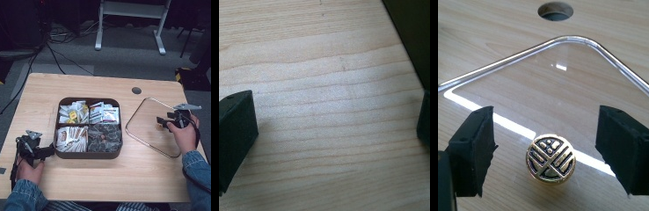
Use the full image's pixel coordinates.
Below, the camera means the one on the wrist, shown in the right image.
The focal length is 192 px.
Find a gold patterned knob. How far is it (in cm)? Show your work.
Pixel: (550, 158)
Opposite edges: (526, 153), (575, 163)
Apparent span = sqrt((575 - 526)**2 + (163 - 153)**2) = 50 px
Physical span ~ 3.3 cm
Depth = focal length * physical span / apparent span = 192 * 3.3 / 50 = 12.7 cm
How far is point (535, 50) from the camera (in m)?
0.224
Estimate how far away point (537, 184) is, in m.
0.143
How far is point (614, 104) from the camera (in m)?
0.178
